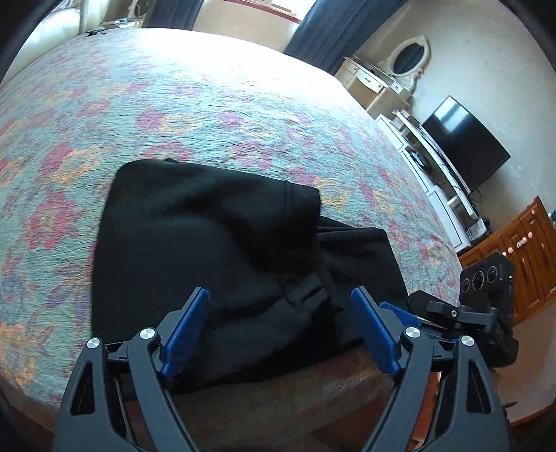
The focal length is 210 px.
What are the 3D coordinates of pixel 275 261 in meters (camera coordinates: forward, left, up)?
(0.217, 0.004, -0.029)

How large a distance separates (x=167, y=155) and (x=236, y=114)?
209 millimetres

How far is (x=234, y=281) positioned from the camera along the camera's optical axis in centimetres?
19.1

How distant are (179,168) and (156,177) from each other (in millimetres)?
30

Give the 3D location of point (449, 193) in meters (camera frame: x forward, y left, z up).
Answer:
(1.350, -1.430, 0.336)

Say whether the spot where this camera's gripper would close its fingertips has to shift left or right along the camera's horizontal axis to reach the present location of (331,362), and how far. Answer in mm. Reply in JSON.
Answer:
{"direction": "right", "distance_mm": 62}

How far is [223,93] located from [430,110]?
238.9 cm

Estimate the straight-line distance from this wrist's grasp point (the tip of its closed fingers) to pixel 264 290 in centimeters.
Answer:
7.2

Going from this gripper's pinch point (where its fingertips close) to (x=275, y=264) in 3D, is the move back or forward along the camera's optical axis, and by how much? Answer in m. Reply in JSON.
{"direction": "forward", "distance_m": 0.086}

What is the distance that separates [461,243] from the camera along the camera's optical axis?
3.934 ft

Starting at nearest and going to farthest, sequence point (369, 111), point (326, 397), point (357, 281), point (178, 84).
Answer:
point (326, 397) < point (357, 281) < point (178, 84) < point (369, 111)

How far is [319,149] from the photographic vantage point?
472 mm

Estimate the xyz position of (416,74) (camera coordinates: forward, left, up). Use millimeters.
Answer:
(1663, -1693, 1963)

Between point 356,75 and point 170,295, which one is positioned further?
point 356,75

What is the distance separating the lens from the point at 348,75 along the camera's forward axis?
2.235m

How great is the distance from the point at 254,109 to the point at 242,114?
6.2 centimetres

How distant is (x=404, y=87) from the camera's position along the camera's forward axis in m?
1.847

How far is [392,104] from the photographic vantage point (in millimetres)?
1858

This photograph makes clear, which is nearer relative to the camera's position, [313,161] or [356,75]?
[313,161]

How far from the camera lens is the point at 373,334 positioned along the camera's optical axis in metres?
0.086

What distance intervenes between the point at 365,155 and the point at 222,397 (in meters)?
0.678

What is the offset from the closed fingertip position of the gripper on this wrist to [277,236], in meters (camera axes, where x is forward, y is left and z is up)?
(0.089, 0.002, 0.032)

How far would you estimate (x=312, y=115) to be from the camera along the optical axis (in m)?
0.585

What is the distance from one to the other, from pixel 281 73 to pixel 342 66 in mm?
2528

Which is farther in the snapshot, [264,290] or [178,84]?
[178,84]

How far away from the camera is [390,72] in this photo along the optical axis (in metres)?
1.983

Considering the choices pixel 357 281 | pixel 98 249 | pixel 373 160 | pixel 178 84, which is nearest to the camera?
pixel 98 249
